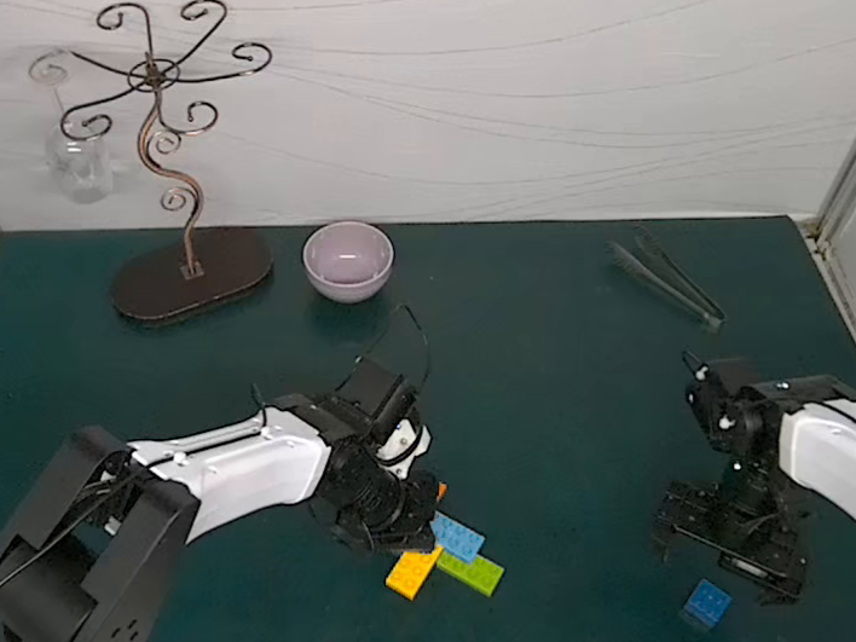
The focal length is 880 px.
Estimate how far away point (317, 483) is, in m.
0.692
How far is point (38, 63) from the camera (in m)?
0.941
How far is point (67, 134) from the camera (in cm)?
86.9
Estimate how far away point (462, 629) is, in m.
0.892
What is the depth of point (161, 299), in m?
1.134
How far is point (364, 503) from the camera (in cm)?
80.0
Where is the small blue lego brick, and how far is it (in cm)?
(707, 602), 88.6 cm
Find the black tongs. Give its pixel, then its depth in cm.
(688, 295), 115.4 cm
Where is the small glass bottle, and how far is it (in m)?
(82, 166), 0.996 m
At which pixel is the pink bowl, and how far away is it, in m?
(346, 262), 1.159 m
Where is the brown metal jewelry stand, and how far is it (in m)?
(161, 288), 1.143 m
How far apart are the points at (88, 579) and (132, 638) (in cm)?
4.5
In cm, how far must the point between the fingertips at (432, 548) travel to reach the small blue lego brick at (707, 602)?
28.0
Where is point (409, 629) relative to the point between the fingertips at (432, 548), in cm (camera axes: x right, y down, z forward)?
-2.4, 7.6, -2.0
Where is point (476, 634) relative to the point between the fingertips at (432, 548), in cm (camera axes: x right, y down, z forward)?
4.4, 8.2, -1.7
